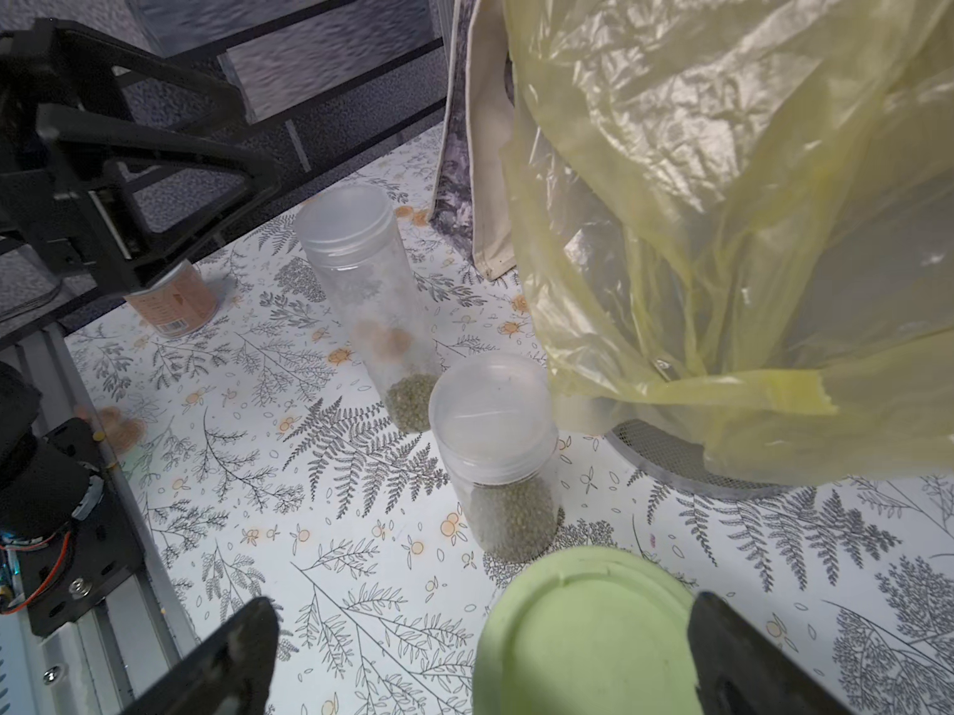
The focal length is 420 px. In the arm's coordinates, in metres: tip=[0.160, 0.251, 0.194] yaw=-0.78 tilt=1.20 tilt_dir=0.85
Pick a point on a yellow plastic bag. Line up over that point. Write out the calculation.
Yellow plastic bag: pixel (790, 178)
Going straight down, the gripper lands at: (501, 665)
Gap right in the image ≈ 0.083 m
Gap up in the image ≈ 0.079 m
Image right, in the arm's axes = (cos(yaw), sin(yaw)) = (cos(-0.78), sin(-0.78)) = (0.711, -0.703)
Image up, in the arm's axes = (-sin(yaw), cos(yaw)) = (0.703, 0.711)
Move = gap right × image right + gap up × image up = 0.083 × (0.711, -0.703) + 0.079 × (0.703, 0.711) = (0.115, -0.002) m
New position = tip + move = (0.160, 0.251) + (0.115, -0.002) = (0.275, 0.249) m
Length of the move = √(0.115² + (-0.002)²) = 0.115 m
Lined up already (within 0.02 m)? 0.115 ≥ 0.02, so no
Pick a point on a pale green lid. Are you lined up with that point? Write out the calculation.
Pale green lid: pixel (586, 674)
Going straight down, the gripper lands at: (501, 665)
Gap right in the image ≈ 0.026 m
Gap up in the image ≈ -0.001 m
Image right, in the arm's axes = (cos(yaw), sin(yaw)) = (cos(-0.78), sin(-0.78)) = (0.711, -0.703)
Image up, in the arm's axes = (-sin(yaw), cos(yaw)) = (0.703, 0.711)
Move = gap right × image right + gap up × image up = 0.026 × (0.711, -0.703) + (-0.001) × (0.703, 0.711) = (0.018, -0.019) m
New position = tip + move = (0.160, 0.251) + (0.018, -0.019) = (0.178, 0.232) m
Length of the move = √(0.018² + (-0.019)²) = 0.026 m
Lined up (within 0.02 m)? 0.026 ≥ 0.02, so no
